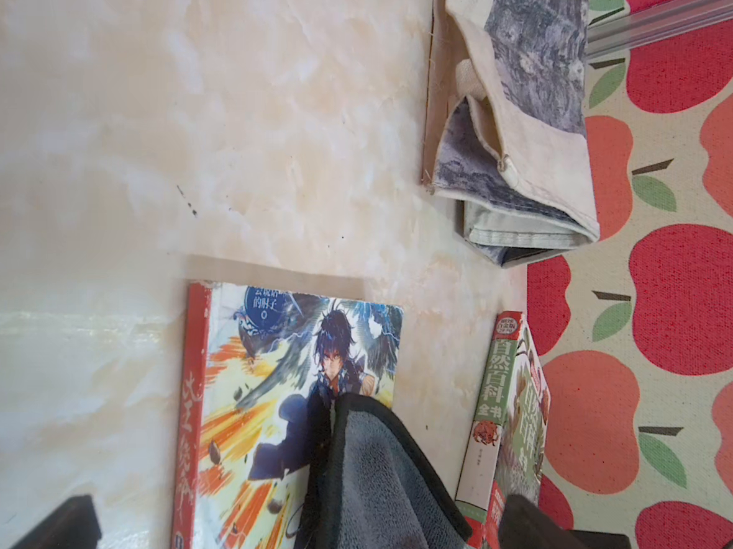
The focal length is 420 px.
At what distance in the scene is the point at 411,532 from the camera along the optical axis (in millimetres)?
216

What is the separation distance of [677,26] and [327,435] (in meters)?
0.75

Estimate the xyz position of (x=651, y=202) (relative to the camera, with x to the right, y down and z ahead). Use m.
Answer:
(0.394, -0.095, 0.668)

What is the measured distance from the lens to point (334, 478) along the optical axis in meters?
0.20

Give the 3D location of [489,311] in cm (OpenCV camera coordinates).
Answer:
(13.6, 4.1, 51.3)

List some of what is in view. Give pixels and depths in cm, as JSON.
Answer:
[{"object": "cloth", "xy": [381, 493], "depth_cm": 21.7}, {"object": "book", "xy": [263, 428], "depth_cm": 18.5}]

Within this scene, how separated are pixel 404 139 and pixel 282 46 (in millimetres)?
141

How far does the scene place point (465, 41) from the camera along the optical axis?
37.2 cm

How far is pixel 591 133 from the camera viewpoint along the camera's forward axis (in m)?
0.72

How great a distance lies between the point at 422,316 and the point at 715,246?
48.2 centimetres

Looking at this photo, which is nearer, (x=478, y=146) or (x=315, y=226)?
(x=315, y=226)

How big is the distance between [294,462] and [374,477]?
4.4cm

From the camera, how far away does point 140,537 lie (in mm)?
148

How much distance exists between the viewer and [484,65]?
370mm

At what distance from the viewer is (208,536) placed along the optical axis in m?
0.16

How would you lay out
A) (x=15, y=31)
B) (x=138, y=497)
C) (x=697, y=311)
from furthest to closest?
(x=697, y=311) > (x=138, y=497) > (x=15, y=31)

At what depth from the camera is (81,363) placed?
13.1 cm

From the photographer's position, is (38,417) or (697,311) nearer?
(38,417)
